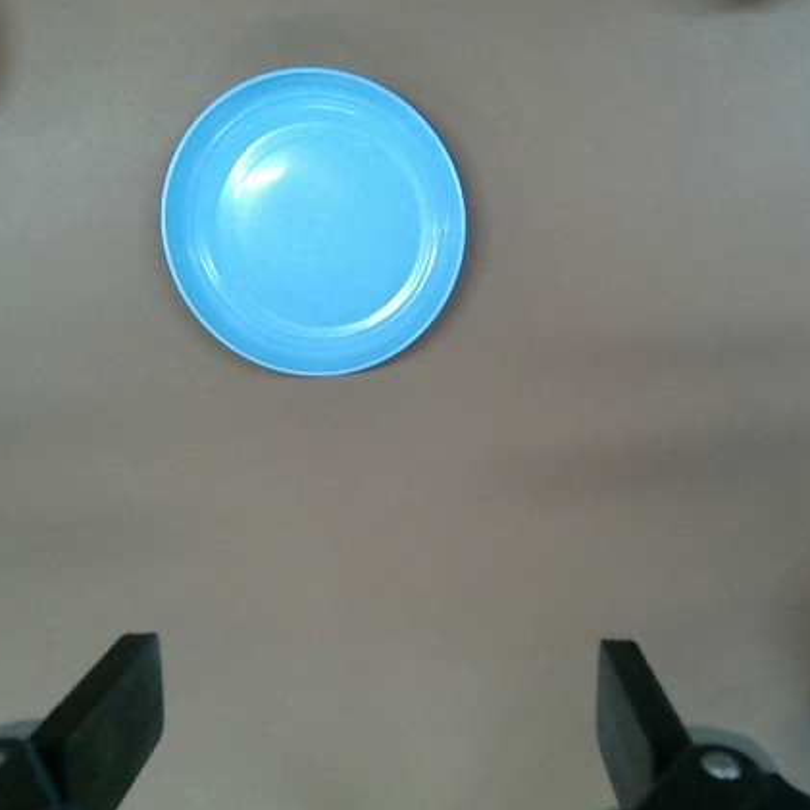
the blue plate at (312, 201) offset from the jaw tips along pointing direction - 362 millimetres
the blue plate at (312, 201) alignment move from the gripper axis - 70 millimetres left, 145 millimetres up
